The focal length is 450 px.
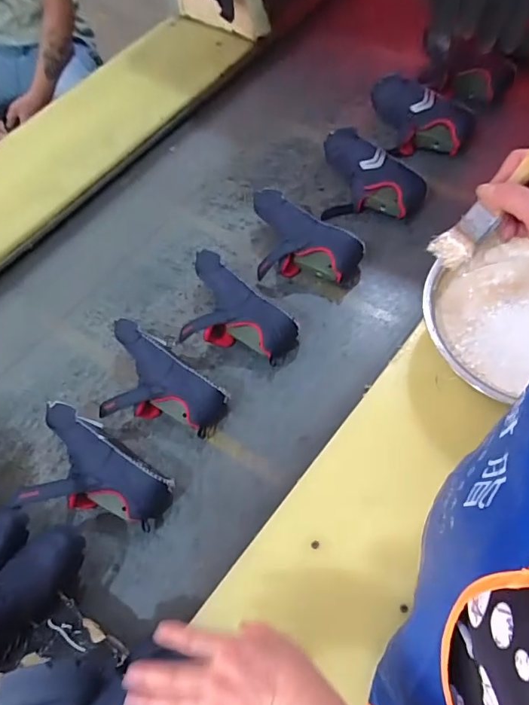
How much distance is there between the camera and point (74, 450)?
703 millimetres

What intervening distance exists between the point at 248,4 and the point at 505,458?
1379mm

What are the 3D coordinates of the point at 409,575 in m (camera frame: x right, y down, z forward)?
(0.196, 0.305, 0.556)

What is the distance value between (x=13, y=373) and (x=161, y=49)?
936 millimetres

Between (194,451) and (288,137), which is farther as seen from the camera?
(288,137)

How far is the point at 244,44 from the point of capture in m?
1.435

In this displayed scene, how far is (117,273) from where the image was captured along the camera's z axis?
1.006 metres

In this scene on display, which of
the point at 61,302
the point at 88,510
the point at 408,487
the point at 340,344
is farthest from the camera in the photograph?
the point at 61,302

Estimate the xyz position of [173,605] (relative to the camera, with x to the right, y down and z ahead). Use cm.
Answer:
(-13.1, 36.7, 60.9)

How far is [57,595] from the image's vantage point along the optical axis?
0.597 meters

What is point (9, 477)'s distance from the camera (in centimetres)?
74.9

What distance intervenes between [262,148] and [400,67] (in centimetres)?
54.1

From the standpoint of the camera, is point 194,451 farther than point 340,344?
No

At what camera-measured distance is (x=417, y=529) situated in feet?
1.922

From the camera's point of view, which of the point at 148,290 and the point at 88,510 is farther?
the point at 148,290

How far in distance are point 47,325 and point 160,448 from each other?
0.381 m

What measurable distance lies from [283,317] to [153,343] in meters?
0.223

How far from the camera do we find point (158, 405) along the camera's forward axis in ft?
2.521

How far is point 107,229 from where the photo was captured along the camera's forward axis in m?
1.145

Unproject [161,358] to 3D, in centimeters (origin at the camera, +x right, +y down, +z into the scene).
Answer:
(-16.6, 2.1, 77.5)

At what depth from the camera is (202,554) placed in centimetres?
63.9

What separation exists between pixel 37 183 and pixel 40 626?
96.3cm

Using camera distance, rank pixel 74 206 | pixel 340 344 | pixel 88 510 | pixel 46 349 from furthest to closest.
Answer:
pixel 74 206 → pixel 46 349 → pixel 340 344 → pixel 88 510
